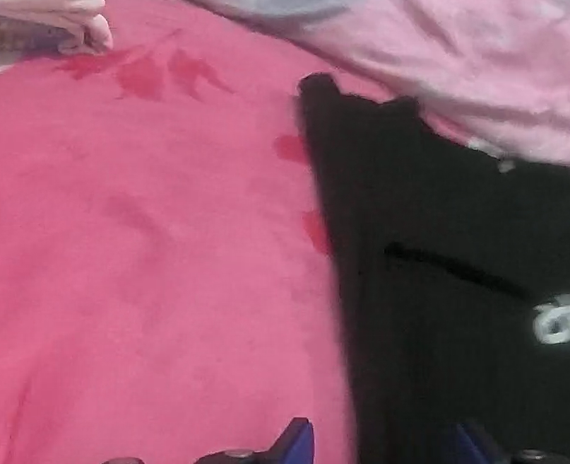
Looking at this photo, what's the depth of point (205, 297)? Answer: approx. 0.209 metres
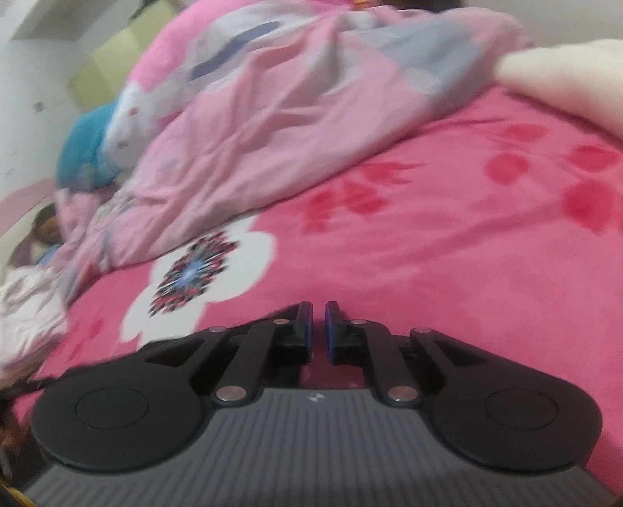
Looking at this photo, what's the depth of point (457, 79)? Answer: approx. 0.294 metres
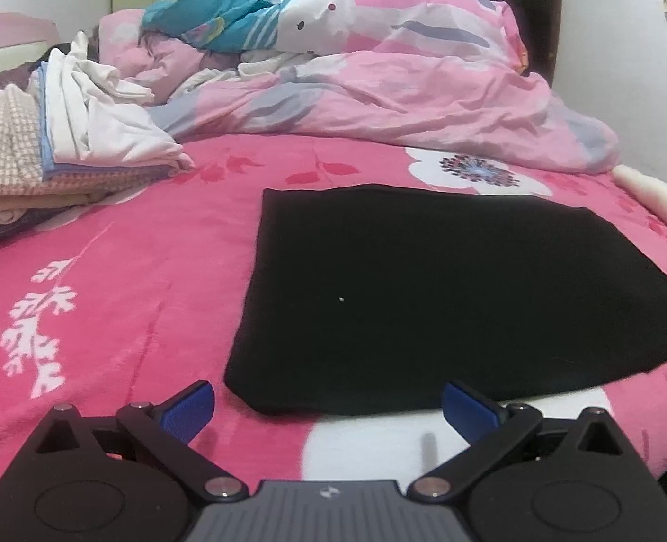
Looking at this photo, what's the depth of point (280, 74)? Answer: approx. 0.725 metres
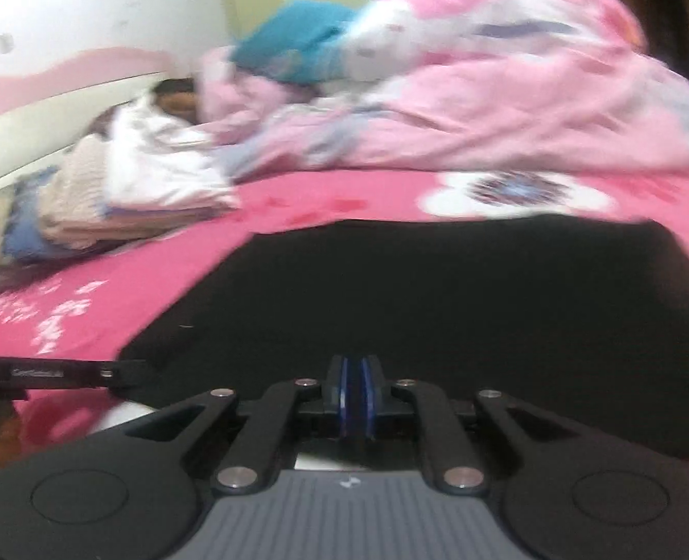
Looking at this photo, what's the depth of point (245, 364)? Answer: approx. 0.219 metres
